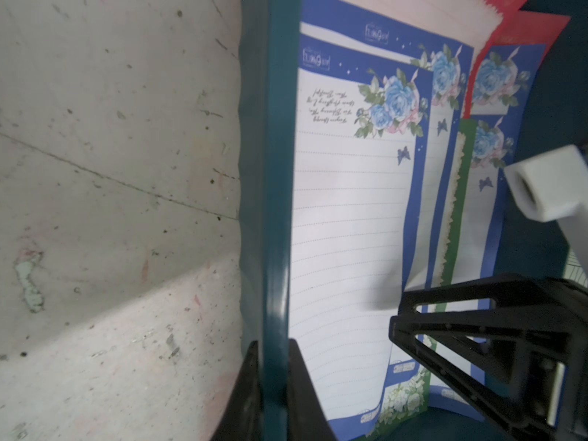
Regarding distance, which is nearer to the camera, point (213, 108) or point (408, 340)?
point (213, 108)

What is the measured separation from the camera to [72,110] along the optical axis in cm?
8.4

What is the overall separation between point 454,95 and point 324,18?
114 millimetres

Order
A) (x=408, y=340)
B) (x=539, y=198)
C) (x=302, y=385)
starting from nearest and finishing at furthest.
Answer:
(x=302, y=385)
(x=539, y=198)
(x=408, y=340)

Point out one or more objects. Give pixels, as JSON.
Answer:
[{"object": "storage box", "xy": [264, 191]}]

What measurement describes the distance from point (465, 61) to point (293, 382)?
21.1 centimetres

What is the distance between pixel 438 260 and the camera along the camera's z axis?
21.4 centimetres

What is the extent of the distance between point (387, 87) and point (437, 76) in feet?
0.147

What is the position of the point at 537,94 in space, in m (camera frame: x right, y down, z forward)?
(0.174, -0.085, 0.192)

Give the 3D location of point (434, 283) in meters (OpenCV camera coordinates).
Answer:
(0.114, 0.049, 0.216)

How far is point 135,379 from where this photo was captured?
114 millimetres

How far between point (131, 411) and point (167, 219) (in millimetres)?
90

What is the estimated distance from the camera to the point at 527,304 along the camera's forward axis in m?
0.164

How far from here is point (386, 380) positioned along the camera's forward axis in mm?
215

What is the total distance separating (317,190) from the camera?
0.139m

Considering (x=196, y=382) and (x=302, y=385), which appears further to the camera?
(x=196, y=382)

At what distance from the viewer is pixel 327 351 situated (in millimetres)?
167

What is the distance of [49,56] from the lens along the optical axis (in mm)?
78
